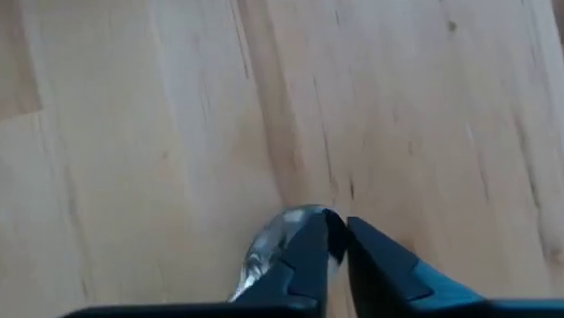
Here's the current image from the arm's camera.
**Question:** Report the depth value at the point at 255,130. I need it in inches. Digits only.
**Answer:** 4.9

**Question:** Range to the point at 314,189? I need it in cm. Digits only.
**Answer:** 11.9

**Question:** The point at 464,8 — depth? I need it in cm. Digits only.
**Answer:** 10.9

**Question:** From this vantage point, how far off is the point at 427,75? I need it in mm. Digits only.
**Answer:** 111

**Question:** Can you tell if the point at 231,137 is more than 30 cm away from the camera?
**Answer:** No

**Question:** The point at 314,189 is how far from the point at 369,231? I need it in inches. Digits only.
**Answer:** 1.3

